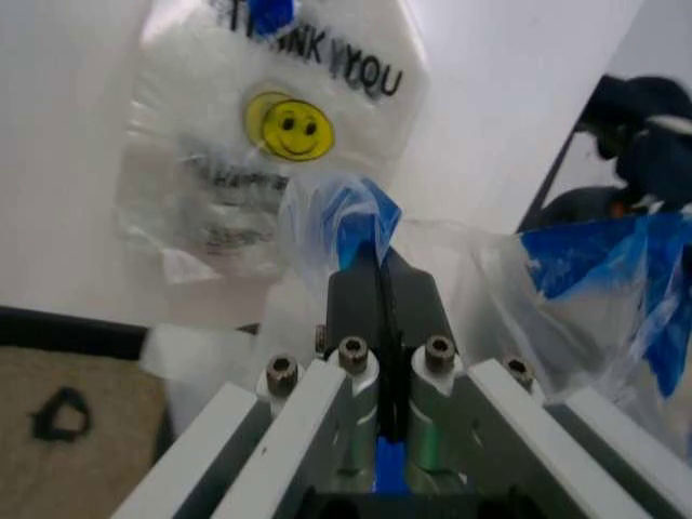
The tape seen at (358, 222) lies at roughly 5.5 inches from the camera.
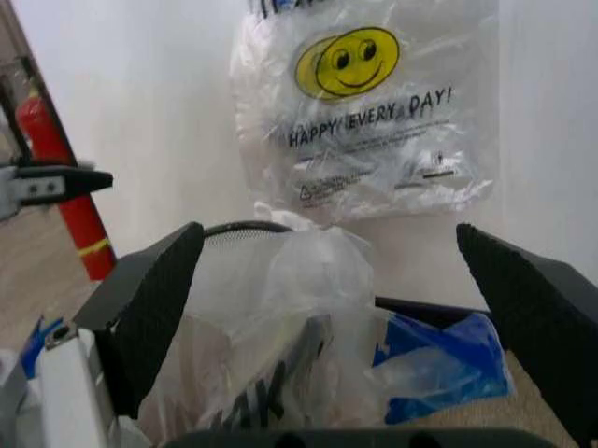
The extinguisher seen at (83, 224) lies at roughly 35.3 inches from the camera.
